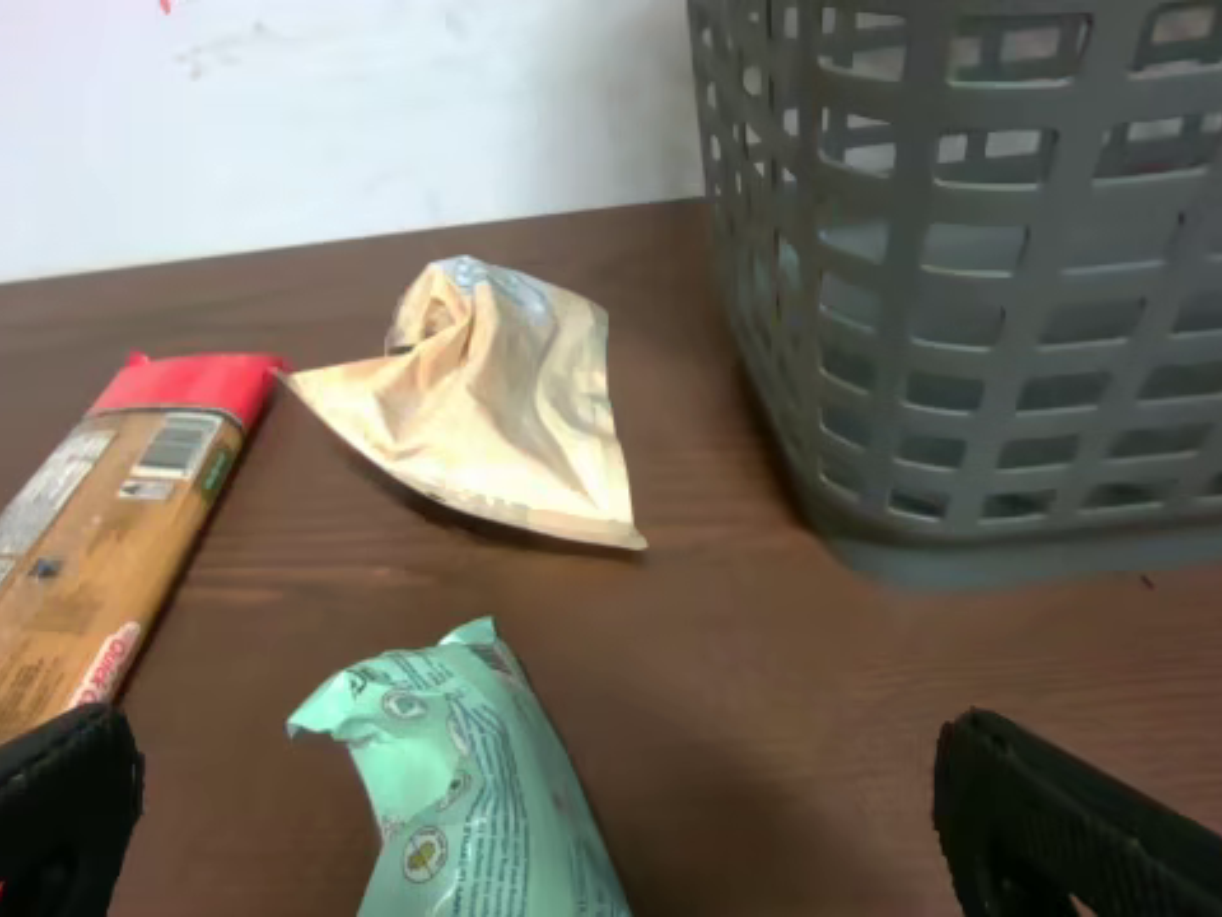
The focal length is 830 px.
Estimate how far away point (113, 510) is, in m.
0.348
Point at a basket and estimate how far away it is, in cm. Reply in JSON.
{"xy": [1027, 177], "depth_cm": 19.6}
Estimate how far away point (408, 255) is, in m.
0.582
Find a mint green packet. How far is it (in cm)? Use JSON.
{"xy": [490, 839], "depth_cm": 19.8}
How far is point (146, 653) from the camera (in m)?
0.321
